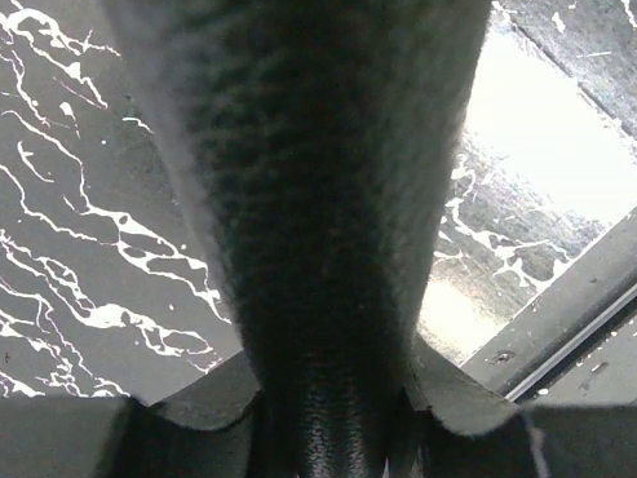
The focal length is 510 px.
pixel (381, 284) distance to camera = 61 millimeters
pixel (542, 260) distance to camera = 256 millimeters
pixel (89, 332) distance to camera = 319 millimeters
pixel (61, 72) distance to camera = 277 millimeters
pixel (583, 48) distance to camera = 227 millimeters
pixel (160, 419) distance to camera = 37 millimeters
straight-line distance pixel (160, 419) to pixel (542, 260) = 254 millimeters
